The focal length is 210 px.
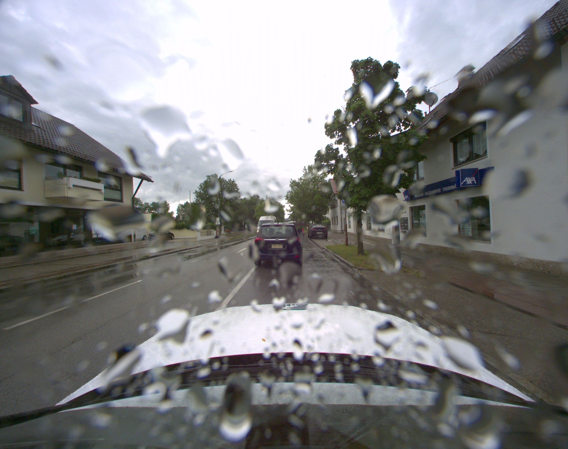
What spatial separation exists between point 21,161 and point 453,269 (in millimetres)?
20649

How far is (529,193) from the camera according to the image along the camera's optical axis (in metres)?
5.92

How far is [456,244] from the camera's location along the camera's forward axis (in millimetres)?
8731

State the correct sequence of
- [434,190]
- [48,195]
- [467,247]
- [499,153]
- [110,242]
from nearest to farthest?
[499,153] < [467,247] < [434,190] < [48,195] < [110,242]

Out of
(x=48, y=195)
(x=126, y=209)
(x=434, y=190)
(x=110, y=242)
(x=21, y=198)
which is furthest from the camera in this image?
(x=126, y=209)

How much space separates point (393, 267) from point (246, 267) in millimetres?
5011

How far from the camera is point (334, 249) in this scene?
1196 cm

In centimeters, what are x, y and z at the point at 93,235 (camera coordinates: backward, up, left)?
(-1538, -88, 1405)

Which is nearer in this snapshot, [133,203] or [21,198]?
[21,198]

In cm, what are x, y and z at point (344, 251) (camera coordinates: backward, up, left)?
(-1078, -142, -285)

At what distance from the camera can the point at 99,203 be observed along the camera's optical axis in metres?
15.9

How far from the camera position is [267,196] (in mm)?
62370

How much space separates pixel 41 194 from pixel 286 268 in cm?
1543

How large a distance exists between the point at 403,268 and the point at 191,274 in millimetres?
6868

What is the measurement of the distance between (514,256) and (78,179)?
2124 centimetres

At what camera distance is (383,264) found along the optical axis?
734 centimetres

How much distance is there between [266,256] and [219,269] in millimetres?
1726

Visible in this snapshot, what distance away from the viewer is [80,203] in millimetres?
14511

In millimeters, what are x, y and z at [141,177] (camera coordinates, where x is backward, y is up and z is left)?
(-18952, 4022, 13085)

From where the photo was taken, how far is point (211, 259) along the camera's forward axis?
9805 mm

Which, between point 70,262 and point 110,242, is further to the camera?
point 110,242

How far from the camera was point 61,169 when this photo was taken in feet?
45.3

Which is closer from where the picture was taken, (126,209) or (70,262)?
(70,262)
